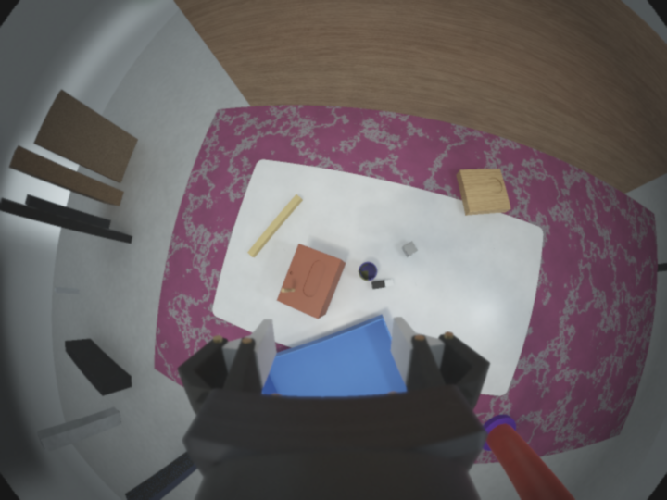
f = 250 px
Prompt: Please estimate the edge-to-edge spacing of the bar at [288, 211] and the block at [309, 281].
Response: ~3.1 inches.

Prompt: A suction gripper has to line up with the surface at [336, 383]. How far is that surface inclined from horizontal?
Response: ~0°.

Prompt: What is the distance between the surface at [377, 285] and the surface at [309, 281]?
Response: ~4.8 inches.

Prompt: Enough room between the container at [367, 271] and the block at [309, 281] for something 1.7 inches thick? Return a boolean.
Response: False

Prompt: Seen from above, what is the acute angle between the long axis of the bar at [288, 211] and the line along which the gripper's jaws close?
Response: ~48°.

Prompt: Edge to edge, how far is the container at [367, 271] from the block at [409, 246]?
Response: ~2.4 inches.

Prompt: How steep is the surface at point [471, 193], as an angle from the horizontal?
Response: ~0°.

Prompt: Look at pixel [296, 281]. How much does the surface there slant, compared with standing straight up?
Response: ~90°.

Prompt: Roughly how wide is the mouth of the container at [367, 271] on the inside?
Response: ~1.2 inches.

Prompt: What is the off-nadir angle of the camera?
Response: ~12°.

